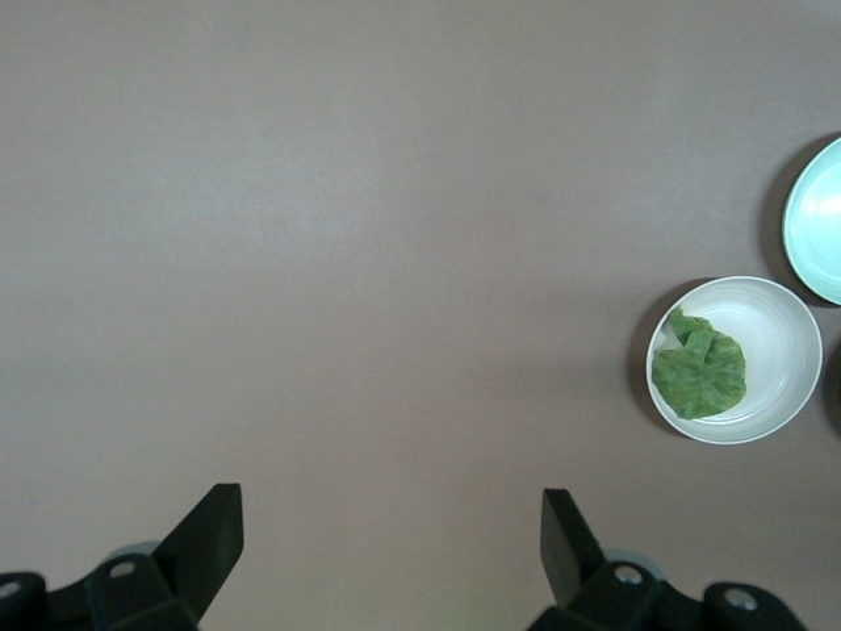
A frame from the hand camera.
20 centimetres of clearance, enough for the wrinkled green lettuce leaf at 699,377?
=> Yes.
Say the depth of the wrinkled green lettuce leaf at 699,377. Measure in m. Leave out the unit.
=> 0.593
